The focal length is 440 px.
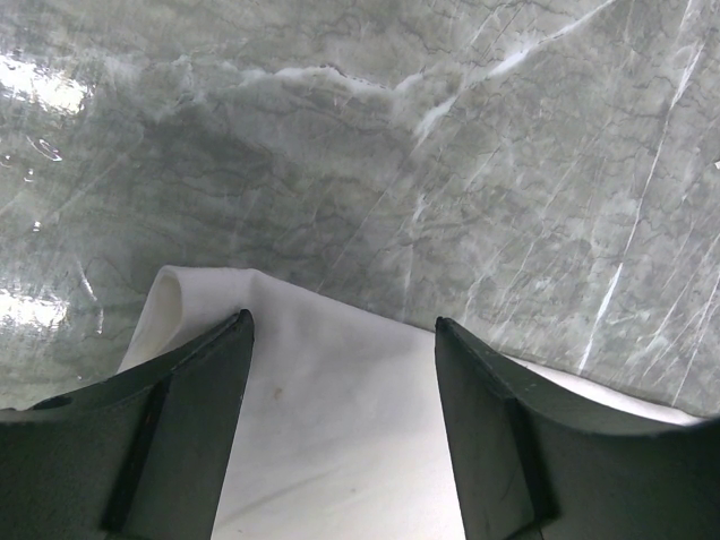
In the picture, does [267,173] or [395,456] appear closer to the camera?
[267,173]

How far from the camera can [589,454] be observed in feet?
0.161

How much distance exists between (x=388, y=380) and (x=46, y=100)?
0.149 m

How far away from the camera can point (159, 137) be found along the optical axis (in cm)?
12.8

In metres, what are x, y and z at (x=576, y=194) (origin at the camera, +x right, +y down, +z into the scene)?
(0.100, -0.035, 0.203)

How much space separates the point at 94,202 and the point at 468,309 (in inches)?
5.74

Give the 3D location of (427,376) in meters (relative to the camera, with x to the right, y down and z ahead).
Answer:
(0.029, 0.046, 0.193)

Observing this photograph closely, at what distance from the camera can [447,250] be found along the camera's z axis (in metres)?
0.181

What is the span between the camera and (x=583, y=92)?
188 millimetres

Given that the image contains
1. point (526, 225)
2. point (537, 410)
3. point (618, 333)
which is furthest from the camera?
point (618, 333)

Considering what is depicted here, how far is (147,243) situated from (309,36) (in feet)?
0.266

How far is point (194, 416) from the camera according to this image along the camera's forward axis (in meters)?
0.099

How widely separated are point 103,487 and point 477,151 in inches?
6.24

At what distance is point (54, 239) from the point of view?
0.124m

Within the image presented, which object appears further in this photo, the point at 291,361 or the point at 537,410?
the point at 291,361

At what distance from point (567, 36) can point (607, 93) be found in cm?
3.4

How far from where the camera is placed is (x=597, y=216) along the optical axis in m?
0.212

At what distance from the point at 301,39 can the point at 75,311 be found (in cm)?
10.7

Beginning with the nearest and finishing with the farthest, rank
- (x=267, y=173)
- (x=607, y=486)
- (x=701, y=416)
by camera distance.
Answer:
(x=607, y=486)
(x=267, y=173)
(x=701, y=416)

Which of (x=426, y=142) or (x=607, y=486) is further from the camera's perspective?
(x=426, y=142)

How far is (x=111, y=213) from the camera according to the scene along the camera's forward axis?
0.128 m

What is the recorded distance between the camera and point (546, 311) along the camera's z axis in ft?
0.708

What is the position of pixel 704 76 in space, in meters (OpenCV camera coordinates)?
(0.170, -0.095, 0.216)
